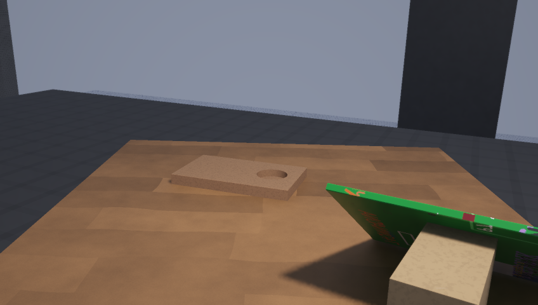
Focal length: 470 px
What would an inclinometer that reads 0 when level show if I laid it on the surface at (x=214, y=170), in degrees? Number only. 0
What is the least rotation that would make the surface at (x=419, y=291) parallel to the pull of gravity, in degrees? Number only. 1
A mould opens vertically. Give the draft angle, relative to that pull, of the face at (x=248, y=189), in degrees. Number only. 0
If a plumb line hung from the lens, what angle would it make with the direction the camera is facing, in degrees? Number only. 74
